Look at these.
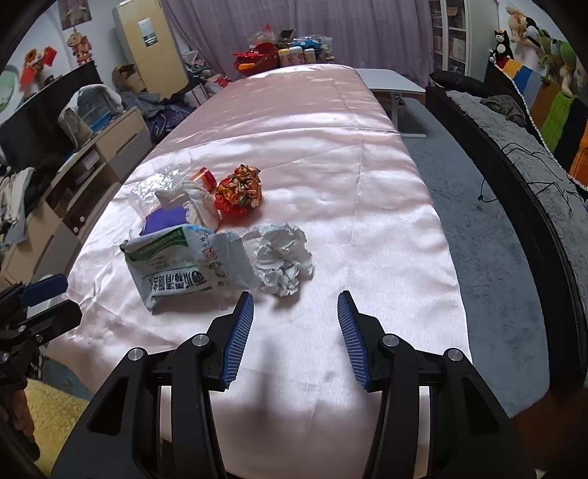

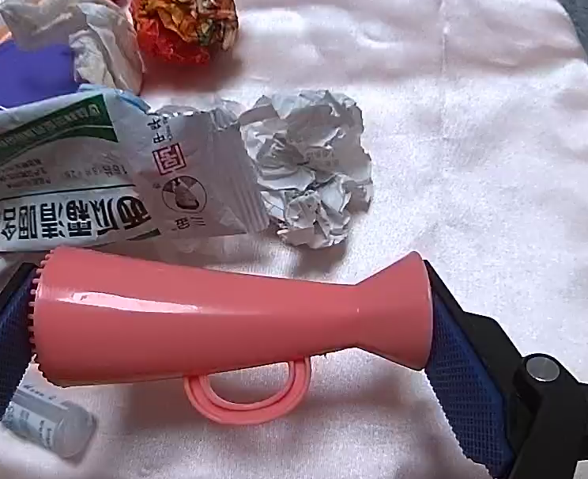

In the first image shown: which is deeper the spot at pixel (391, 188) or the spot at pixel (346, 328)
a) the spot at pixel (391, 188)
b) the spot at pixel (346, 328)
a
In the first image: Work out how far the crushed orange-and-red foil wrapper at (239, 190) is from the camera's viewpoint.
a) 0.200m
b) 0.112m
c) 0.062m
a
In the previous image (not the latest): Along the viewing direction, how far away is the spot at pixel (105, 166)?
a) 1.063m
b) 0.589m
a
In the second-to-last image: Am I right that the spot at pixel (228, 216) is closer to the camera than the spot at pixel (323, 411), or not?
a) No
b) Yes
a
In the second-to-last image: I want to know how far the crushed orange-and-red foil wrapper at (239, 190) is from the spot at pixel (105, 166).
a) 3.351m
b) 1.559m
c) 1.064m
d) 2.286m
b
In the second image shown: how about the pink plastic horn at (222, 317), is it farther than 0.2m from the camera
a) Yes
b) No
b
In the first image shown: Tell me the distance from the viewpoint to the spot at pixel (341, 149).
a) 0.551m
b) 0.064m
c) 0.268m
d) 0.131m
c
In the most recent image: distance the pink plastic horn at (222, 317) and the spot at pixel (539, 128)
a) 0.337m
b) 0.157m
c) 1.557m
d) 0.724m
b
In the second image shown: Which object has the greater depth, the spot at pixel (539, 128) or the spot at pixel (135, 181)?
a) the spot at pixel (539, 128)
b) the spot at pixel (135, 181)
a
